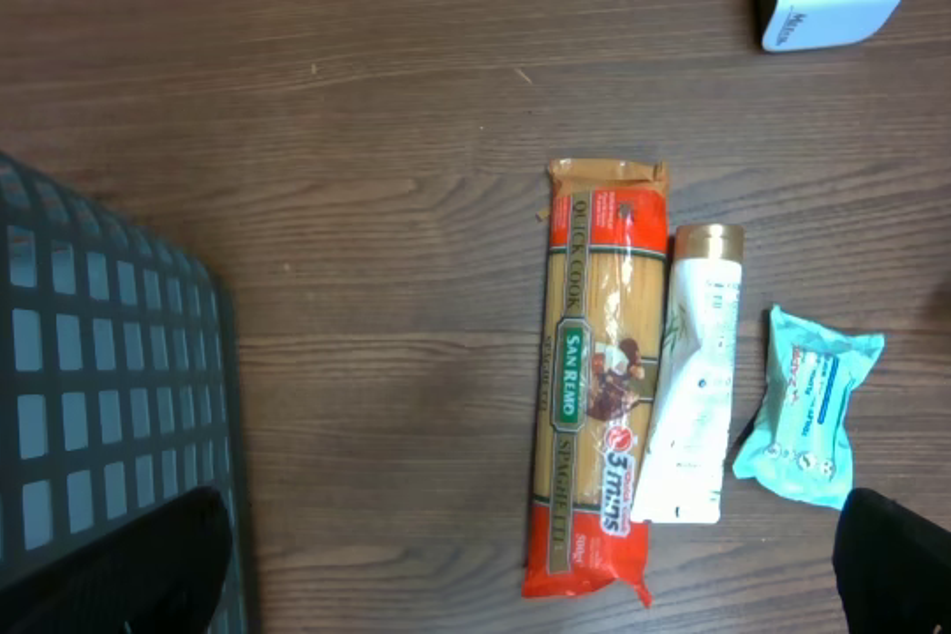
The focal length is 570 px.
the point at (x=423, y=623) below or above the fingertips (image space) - below
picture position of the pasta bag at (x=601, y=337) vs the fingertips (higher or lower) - higher
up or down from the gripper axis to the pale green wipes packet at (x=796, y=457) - down
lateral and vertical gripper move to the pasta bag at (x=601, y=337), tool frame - 2.2 inches to the right, 4.6 inches down
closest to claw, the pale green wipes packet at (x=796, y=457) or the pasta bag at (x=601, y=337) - the pasta bag
